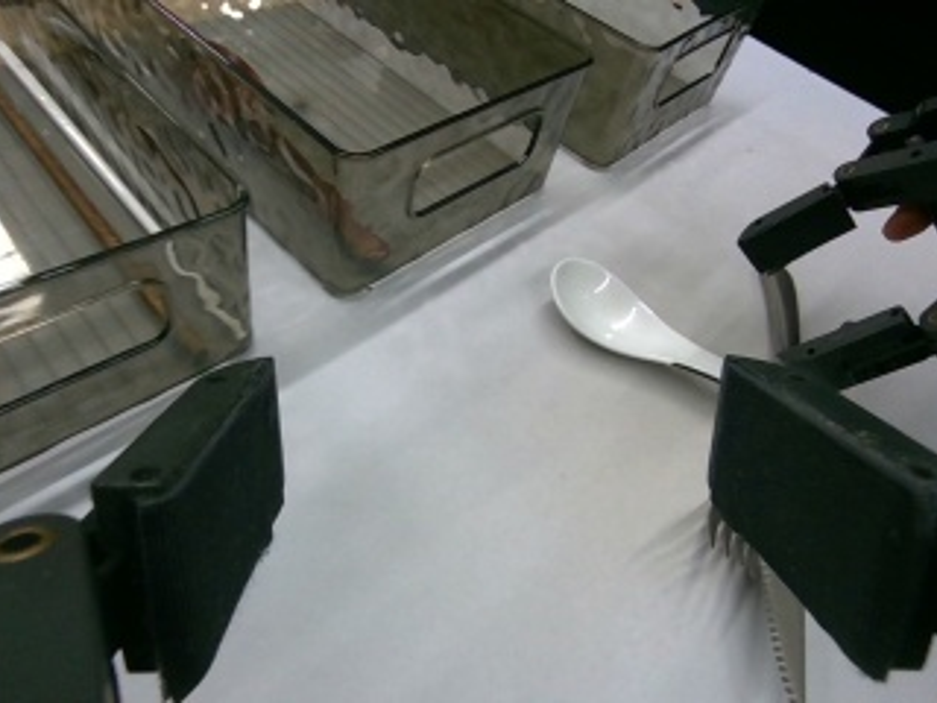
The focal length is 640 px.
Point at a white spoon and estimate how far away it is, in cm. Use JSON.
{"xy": [610, 314], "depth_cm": 28.9}
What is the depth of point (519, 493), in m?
0.241
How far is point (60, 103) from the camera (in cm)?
31.0
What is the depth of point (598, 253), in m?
0.333
